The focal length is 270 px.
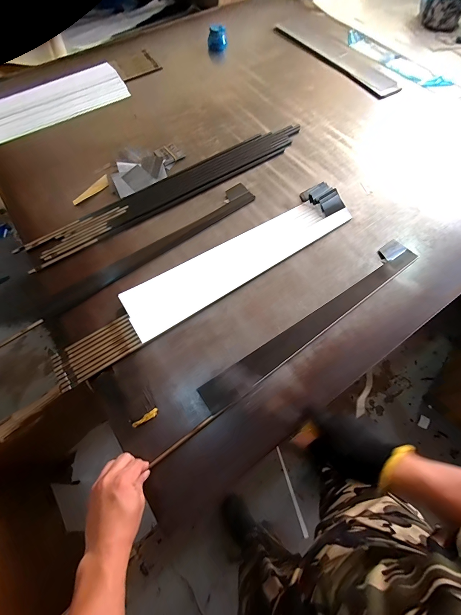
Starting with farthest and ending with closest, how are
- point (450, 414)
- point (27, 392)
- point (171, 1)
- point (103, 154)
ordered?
point (171, 1), point (27, 392), point (450, 414), point (103, 154)

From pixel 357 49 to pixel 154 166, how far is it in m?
0.934

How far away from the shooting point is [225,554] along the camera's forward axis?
1.038 metres

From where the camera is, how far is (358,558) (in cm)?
34.7

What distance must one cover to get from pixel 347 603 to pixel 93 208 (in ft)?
2.798

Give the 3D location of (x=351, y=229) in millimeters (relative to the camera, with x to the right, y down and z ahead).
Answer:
(297, -191, 674)

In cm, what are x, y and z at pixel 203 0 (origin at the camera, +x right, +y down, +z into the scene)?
(-17.0, -192.9, 172.6)

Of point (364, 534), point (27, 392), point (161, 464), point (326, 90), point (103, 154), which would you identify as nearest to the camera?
point (364, 534)

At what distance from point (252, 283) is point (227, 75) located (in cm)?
84.4

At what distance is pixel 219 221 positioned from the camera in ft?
2.256

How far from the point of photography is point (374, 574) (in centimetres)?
30.1

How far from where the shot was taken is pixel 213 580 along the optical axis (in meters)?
1.000

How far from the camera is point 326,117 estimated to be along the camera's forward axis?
0.851 m

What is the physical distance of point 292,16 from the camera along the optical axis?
116.7 centimetres

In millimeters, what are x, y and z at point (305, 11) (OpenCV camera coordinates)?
(326, -1283, 1192)

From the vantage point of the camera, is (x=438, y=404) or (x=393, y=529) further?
(x=438, y=404)

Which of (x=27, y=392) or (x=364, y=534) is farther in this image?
(x=27, y=392)

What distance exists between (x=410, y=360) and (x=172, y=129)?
4.595 ft

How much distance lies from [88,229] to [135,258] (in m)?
0.150

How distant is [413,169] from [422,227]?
1.897 ft

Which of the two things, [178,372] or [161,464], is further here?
[161,464]

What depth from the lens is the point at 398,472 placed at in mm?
357

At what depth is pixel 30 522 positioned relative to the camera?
2.554 feet
